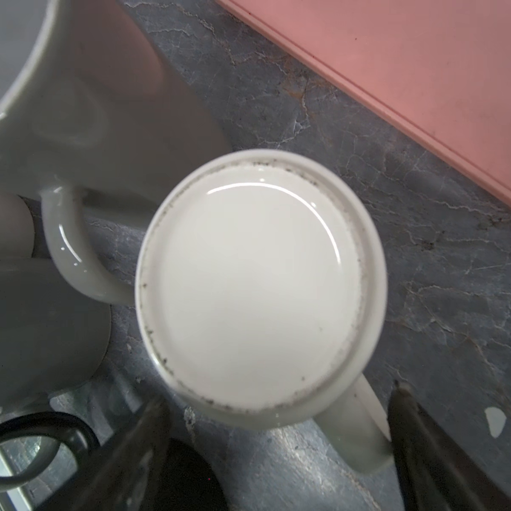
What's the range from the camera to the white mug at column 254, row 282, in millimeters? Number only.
89
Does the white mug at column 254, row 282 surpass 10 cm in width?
nope
